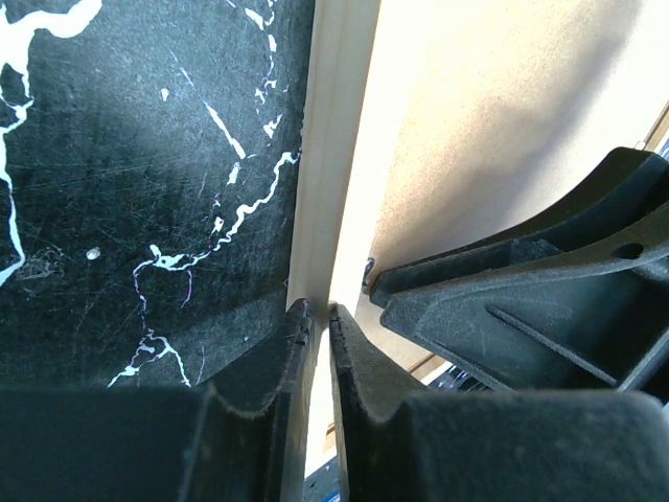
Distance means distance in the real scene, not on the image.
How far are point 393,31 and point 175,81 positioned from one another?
1.97 inches

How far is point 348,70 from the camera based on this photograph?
107mm

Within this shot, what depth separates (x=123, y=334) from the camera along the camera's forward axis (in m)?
0.120

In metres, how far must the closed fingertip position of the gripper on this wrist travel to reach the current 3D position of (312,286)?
0.009

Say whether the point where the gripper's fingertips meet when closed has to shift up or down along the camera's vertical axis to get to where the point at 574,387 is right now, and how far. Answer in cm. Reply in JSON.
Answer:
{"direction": "down", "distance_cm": 2.9}

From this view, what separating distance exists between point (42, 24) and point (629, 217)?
0.638ft

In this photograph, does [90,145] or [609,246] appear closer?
[90,145]

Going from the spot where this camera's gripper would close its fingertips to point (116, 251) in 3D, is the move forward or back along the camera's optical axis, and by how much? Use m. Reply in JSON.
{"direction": "back", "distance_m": 0.045}

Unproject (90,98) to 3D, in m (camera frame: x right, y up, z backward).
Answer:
(-0.045, 0.028, -0.082)

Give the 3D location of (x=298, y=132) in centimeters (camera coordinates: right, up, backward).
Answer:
(-1.0, 3.2, -12.1)

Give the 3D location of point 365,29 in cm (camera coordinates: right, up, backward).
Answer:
(0.7, 4.9, -10.1)

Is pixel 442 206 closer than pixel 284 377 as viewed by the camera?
No

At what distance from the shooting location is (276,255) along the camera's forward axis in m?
0.145

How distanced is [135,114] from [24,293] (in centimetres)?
4.5

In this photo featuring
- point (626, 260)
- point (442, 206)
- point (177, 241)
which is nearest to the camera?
point (177, 241)

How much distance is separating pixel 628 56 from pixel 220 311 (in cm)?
22.4

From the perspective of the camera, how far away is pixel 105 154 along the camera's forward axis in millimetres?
90

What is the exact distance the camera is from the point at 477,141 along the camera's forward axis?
0.172 meters

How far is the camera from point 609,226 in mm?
176

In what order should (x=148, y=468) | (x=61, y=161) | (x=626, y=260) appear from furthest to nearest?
(x=626, y=260) > (x=61, y=161) > (x=148, y=468)

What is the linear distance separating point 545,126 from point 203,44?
0.538 feet

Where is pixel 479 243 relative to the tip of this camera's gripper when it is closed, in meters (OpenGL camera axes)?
(0.061, 0.022, -0.027)

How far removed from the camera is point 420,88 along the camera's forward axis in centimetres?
13.6

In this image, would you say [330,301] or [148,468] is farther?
[330,301]

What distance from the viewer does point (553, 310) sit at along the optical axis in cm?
15.4

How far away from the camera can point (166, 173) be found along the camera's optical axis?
10.1 cm

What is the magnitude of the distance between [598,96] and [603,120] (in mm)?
25
